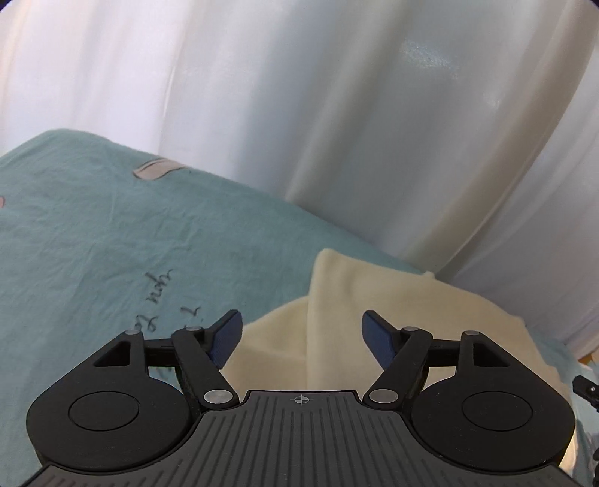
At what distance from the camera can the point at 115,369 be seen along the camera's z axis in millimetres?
63

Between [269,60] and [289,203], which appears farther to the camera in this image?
[289,203]

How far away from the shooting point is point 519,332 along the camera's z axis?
32.7 cm

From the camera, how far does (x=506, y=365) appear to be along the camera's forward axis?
0.211ft

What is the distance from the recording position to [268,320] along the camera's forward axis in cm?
20.4

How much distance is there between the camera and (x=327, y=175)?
0.342m

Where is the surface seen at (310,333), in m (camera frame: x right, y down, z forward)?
(0.008, 0.065, 0.207)

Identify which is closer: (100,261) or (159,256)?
(100,261)

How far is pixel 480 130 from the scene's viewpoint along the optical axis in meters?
0.266

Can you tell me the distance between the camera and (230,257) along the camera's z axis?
246 millimetres

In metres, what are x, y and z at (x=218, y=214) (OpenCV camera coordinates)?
(-0.084, -0.034, 0.282)

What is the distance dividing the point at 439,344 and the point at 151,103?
1.317 feet

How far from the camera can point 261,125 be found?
320 mm

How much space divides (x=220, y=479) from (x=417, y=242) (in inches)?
14.61

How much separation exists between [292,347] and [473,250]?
0.358m

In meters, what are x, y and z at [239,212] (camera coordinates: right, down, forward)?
(-0.065, -0.037, 0.298)

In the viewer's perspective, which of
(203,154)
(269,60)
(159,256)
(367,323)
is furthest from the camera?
(203,154)

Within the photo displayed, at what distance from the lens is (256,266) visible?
0.251 metres

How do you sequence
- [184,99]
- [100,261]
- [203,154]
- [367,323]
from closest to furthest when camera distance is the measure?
[367,323] → [100,261] → [184,99] → [203,154]

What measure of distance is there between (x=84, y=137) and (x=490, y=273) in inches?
27.70

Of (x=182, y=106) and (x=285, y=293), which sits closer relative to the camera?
(x=285, y=293)

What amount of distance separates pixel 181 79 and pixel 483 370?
382 millimetres

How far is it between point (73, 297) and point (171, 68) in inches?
11.32
